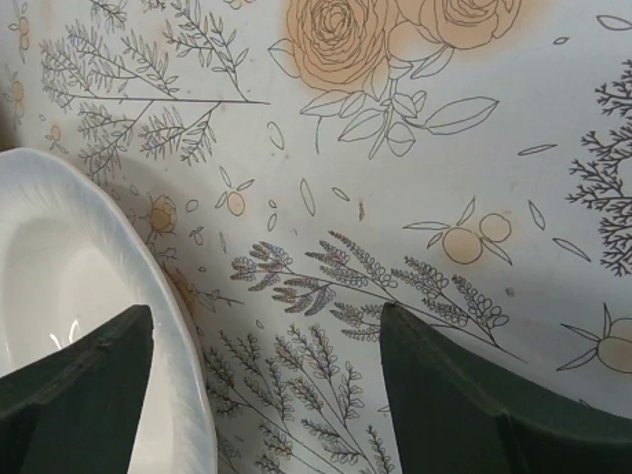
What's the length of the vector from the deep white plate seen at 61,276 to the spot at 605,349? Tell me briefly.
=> About 25 cm, straight-line.
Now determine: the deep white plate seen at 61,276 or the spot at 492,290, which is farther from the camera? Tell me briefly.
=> the deep white plate seen at 61,276
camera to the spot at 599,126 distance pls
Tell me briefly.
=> Its depth is about 13 cm.
